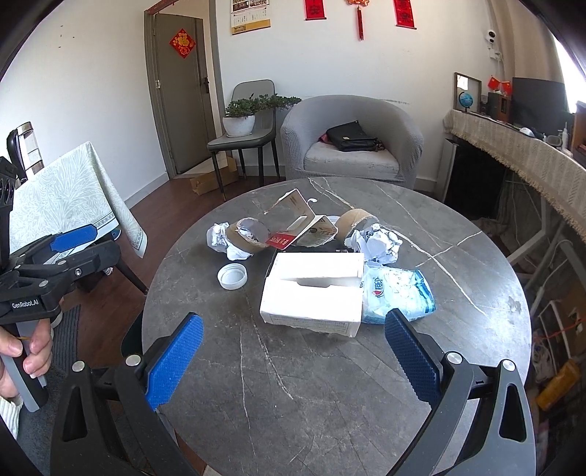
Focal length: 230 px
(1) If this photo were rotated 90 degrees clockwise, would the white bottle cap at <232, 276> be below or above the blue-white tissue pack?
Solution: Above.
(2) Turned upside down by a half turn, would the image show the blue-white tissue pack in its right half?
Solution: No.
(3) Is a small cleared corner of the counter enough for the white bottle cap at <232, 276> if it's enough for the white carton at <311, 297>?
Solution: Yes.
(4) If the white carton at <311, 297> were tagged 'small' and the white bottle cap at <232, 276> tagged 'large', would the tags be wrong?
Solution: Yes.
